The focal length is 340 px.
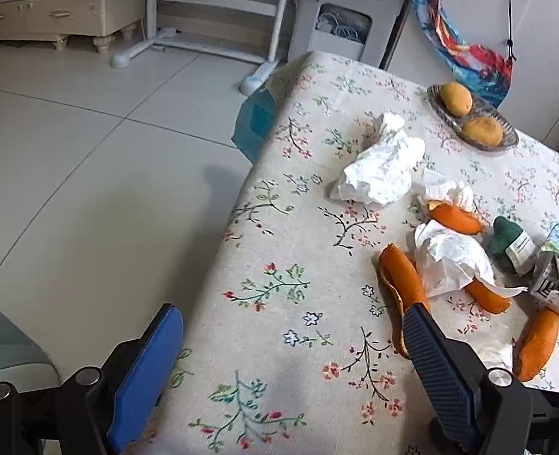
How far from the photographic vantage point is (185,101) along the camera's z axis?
1.046 metres

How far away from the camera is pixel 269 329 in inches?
7.26

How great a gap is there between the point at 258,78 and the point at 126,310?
0.924 metres

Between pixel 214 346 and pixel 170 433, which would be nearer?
pixel 170 433

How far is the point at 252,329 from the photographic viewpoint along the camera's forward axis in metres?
0.182

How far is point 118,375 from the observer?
7.4 centimetres

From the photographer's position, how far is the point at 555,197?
346 mm

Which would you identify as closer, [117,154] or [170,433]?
[170,433]

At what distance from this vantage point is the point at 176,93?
107.2 centimetres

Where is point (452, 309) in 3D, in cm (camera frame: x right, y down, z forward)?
(12.4, 6.0, 21.6)

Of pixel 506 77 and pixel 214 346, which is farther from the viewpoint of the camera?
pixel 506 77

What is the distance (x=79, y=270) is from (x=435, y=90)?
0.732m

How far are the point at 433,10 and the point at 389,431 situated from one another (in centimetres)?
118.7

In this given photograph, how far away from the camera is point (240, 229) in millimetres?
225

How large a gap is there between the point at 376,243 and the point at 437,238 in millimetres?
45

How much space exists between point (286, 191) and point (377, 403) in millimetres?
161

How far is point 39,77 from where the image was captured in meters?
1.040

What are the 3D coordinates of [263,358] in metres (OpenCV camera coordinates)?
(-0.009, 0.070, 0.173)

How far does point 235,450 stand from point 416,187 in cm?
25.8

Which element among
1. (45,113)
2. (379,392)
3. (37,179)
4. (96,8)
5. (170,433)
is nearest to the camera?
(170,433)

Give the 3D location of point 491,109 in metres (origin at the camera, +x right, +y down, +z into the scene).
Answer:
(0.329, -0.181, 0.426)

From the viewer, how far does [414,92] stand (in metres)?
0.418

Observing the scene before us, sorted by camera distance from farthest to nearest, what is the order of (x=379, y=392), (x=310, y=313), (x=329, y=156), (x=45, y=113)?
(x=45, y=113) > (x=329, y=156) > (x=310, y=313) > (x=379, y=392)
